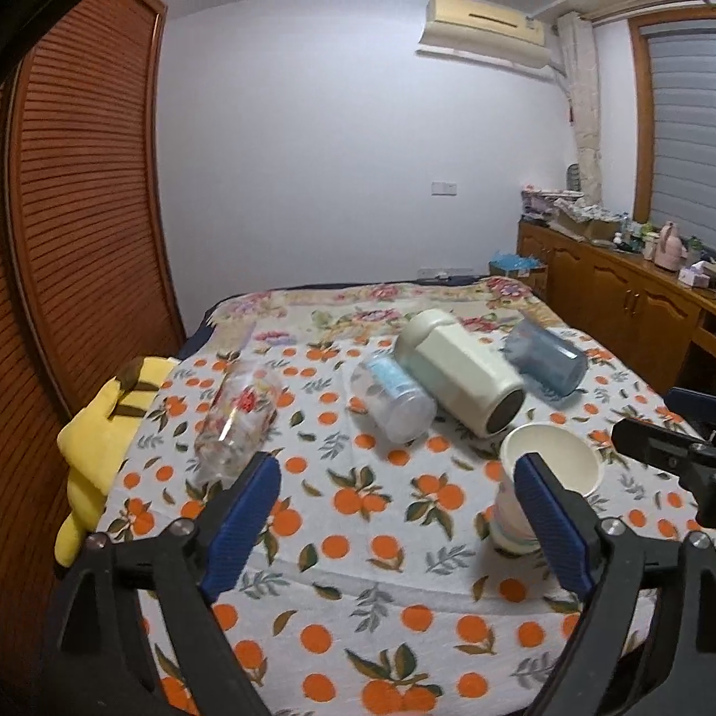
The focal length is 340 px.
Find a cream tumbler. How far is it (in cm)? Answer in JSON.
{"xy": [462, 374], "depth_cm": 31.7}
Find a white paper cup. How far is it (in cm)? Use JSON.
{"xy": [571, 453], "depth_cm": 21.2}
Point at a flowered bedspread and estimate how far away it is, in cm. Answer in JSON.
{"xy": [380, 302], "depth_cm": 135.5}
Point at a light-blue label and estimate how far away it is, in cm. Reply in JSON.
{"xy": [393, 393], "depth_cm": 30.9}
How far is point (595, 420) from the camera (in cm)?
35.4
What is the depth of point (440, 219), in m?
2.162
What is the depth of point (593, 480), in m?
0.182
